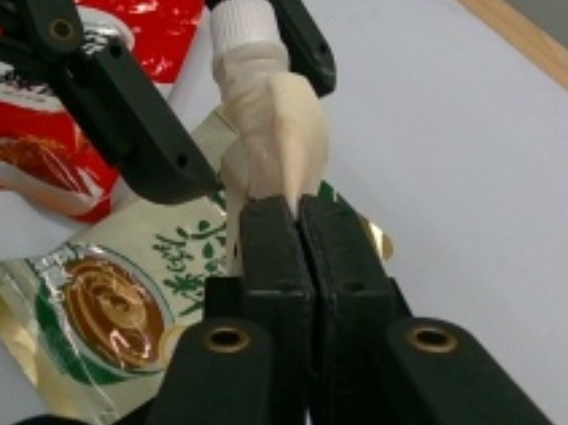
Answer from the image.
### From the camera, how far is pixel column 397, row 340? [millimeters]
Around 70 millimeters.

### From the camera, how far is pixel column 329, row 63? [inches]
Roughly 6.6 inches.

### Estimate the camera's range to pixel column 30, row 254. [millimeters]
Maybe 282 millimeters.

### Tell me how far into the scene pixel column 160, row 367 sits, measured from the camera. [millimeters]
I'd say 248 millimeters.

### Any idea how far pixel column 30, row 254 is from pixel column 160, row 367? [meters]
Roughly 0.092 meters in a straight line.

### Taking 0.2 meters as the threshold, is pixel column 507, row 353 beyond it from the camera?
Yes.

